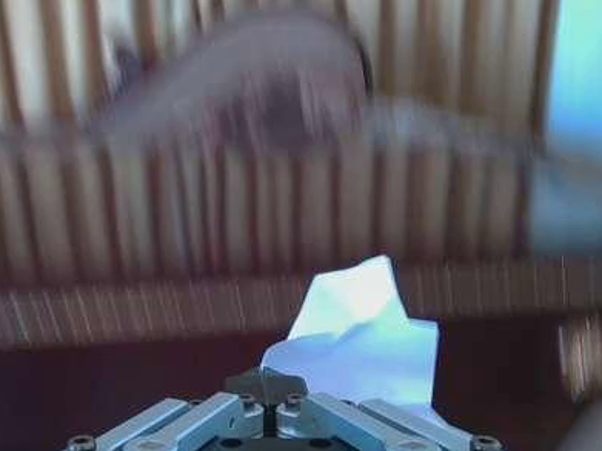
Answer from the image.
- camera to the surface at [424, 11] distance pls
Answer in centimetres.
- 260.9cm
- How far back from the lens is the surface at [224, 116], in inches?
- 67.6in
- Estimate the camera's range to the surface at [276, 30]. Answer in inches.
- 75.0in
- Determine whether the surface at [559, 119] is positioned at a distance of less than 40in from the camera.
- no
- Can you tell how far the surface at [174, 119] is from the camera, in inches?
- 67.6in
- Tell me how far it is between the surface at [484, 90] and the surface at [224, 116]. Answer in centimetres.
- 148.8cm
